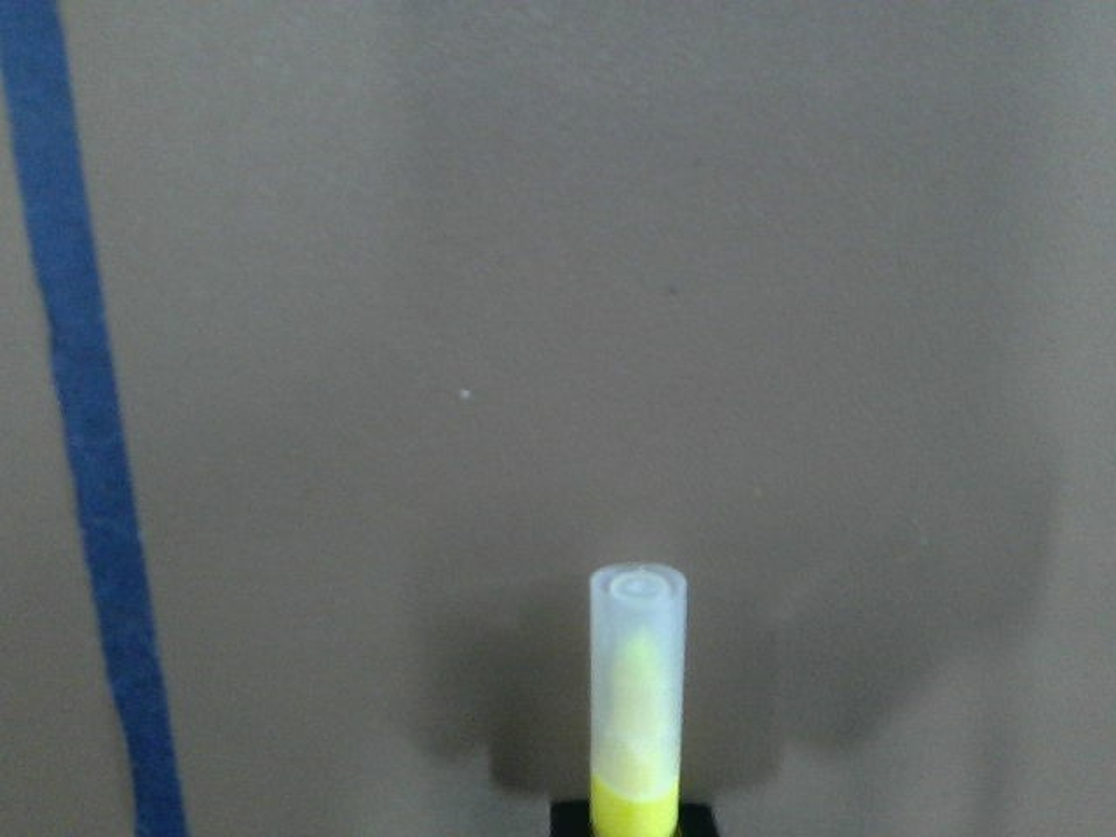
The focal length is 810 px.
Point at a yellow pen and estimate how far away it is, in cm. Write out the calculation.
Pixel: (637, 600)
Edge pixels: (592, 700), (680, 700)
Span in pixels = 680 - 592 = 88 px
Physical span: about 1.5 cm
Distance from the camera = focal length * physical span / span in pixels = 810 * 1.5 / 88 = 13.8 cm
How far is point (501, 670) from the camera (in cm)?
14.3
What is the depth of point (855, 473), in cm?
13.4
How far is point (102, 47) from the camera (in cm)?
11.5
